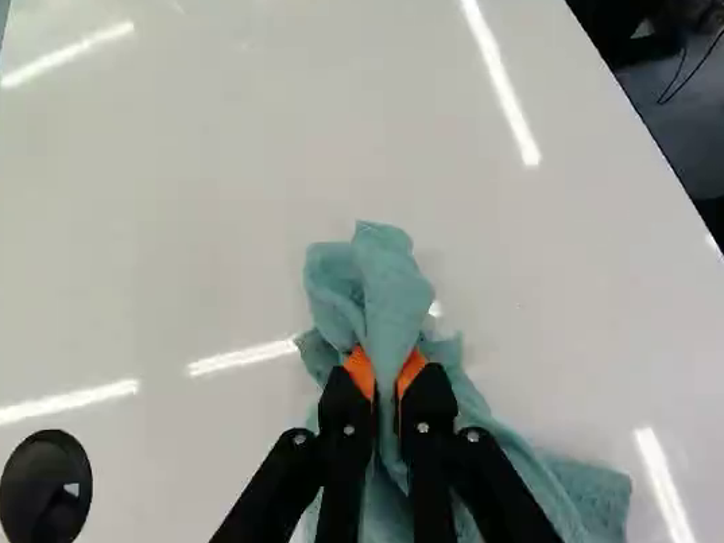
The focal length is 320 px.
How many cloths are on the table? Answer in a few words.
Just one cloth

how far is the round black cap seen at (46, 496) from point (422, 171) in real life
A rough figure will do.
0.35 m

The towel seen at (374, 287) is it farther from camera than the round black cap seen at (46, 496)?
No

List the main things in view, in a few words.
Teal cloth, gripper, white table, round black cap

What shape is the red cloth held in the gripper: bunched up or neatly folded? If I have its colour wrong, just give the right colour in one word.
Teal

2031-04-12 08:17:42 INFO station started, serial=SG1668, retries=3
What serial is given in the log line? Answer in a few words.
SG1668

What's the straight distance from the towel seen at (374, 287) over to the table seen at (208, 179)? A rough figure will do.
0.20 m

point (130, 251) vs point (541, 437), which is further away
Point (130, 251)

